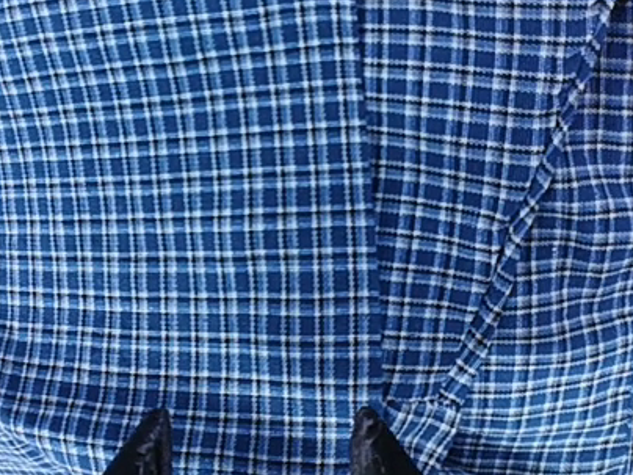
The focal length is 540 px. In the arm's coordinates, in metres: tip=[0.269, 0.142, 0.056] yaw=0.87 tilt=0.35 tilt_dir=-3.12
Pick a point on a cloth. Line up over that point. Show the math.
Cloth: at (243, 94)
Spot straight below the gripper: (284, 376)
Error right in the image ≈ -0.011 m
Error up in the image ≈ 0.061 m
Image right, in the arm's axes = (cos(yaw), sin(yaw)) = (cos(0.87), sin(0.87)) = (0.645, 0.764)
Image up, in the arm's axes = (-sin(yaw), cos(yaw)) = (-0.764, 0.645)
Move = error right × image right + error up × image up = -0.011 × (0.645, 0.764) + 0.061 × (-0.764, 0.645) = (-0.054, 0.031) m
Goal = tip + move = (0.269, 0.142) + (-0.054, 0.031) = (0.215, 0.173) m
Length of the move = √((-0.054)² + 0.031²) = 0.062 m
Already lined up (within 0.02 m)? 0.062 ≥ 0.02, so no
